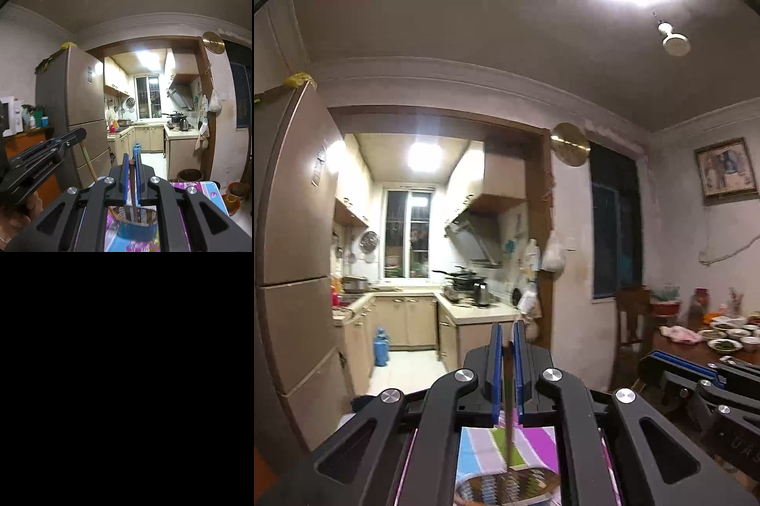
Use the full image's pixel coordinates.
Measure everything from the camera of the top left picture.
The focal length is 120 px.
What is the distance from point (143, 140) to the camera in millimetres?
3198

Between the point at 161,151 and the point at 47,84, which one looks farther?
the point at 161,151

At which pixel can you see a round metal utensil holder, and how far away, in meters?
(137, 222), 0.254 meters

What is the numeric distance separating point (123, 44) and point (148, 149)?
2.65 m

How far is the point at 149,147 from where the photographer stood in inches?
124.94

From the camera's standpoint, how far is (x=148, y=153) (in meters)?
3.22

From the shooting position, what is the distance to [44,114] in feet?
2.84

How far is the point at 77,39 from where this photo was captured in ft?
4.80

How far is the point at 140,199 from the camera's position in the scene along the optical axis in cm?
6.6

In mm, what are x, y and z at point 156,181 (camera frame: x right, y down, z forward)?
(21, 39, 76)

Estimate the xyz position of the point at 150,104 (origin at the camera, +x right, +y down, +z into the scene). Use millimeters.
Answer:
(730, -654, 3534)

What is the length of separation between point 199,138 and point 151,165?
4.511 ft

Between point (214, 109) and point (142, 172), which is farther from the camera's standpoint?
point (214, 109)

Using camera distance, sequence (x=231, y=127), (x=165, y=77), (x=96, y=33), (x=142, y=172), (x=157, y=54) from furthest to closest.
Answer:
(x=165, y=77), (x=157, y=54), (x=96, y=33), (x=231, y=127), (x=142, y=172)

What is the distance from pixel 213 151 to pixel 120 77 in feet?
8.28

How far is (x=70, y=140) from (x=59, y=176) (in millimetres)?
1133

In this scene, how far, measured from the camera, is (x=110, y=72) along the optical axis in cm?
214.3

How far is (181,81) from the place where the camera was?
6.005 ft
